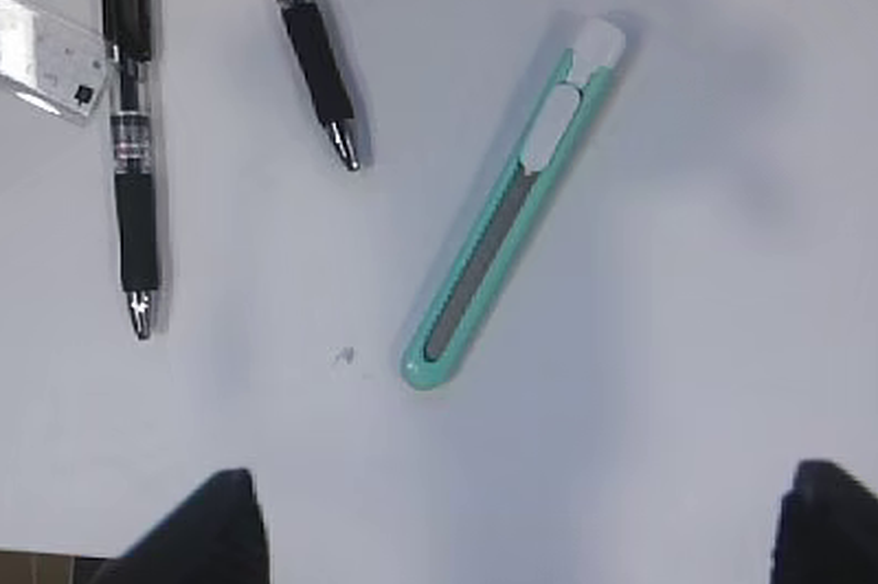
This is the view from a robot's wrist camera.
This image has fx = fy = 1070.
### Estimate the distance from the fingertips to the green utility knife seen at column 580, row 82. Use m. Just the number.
0.222

